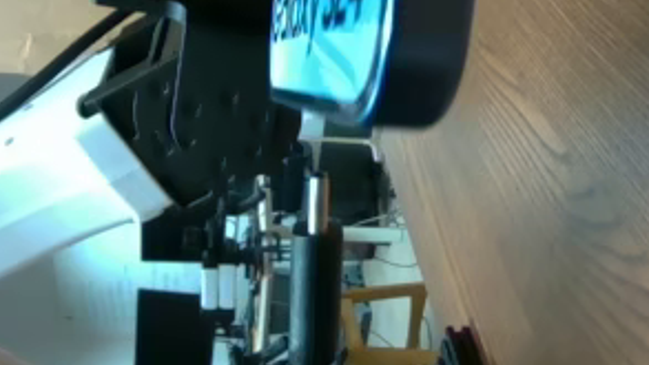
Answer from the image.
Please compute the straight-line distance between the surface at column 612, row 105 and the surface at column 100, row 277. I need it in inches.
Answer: 131.1 in
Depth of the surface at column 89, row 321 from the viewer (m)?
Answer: 3.567 m
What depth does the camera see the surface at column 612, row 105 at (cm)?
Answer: 38.6 cm
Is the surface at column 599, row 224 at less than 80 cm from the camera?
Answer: yes
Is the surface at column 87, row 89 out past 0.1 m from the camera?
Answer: yes
